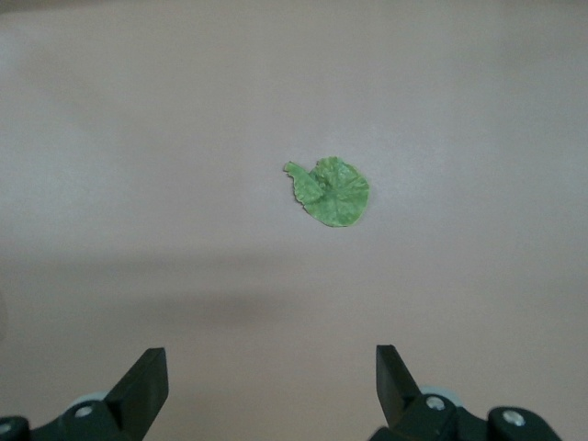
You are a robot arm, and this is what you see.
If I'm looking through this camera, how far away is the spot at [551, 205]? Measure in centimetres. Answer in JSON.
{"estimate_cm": 58.5}

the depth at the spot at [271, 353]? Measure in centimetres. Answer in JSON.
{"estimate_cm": 59.6}

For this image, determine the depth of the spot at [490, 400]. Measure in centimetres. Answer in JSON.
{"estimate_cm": 59.9}

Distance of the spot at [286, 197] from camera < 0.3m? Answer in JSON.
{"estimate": false}

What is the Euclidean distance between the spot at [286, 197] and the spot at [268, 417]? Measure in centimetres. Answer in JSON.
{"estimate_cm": 37.4}

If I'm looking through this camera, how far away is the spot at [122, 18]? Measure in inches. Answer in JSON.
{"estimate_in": 22.6}

